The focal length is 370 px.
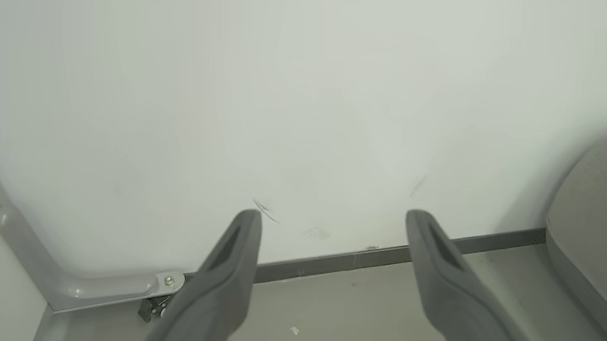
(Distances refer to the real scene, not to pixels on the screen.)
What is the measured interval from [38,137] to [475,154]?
1.999 ft

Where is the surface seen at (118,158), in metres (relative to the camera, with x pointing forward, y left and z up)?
(0.510, 0.243, 0.015)

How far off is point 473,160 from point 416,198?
0.370ft

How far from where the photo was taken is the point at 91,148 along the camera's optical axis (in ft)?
1.631

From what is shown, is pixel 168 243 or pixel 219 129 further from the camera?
pixel 168 243

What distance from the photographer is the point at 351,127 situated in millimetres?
519

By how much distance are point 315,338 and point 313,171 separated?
0.272 meters

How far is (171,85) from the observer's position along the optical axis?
1.507 ft

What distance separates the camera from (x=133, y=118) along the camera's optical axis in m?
0.479

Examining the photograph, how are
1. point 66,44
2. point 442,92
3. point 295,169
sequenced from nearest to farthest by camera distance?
point 66,44
point 442,92
point 295,169

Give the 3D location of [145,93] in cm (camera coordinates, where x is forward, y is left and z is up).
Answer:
(46.2, 18.9, 9.2)

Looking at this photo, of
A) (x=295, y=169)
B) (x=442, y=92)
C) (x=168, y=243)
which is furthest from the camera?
(x=168, y=243)

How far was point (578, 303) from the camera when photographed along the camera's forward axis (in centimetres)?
61.3

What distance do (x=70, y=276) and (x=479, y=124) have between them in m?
0.667

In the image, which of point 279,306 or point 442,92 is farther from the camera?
point 279,306

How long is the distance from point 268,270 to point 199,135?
29.1 cm

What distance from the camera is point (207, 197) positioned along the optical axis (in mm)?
566

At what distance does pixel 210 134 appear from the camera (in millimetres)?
504

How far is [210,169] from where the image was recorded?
0.537 m

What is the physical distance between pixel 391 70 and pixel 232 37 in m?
0.200

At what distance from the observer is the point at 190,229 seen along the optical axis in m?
0.599

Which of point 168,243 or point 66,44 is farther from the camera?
point 168,243

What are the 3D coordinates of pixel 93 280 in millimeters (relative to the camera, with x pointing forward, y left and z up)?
(601, 327, -173)
